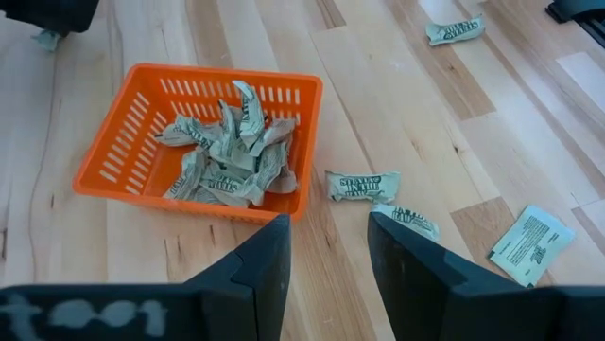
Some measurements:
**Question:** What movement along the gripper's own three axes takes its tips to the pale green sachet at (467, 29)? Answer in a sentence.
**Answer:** Move the gripper 157 mm to the right, 88 mm up and 248 mm forward.

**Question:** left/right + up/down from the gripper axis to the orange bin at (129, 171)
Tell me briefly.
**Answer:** You'd move 148 mm to the left and 25 mm down.

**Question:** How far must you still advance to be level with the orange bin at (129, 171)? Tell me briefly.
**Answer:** Around 127 mm forward.

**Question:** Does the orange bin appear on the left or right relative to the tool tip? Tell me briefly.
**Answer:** I'd say left.

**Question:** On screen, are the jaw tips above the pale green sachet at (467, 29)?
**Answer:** No.

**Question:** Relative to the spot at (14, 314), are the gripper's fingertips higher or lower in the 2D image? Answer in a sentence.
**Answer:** The gripper's fingertips are higher in the 2D image.

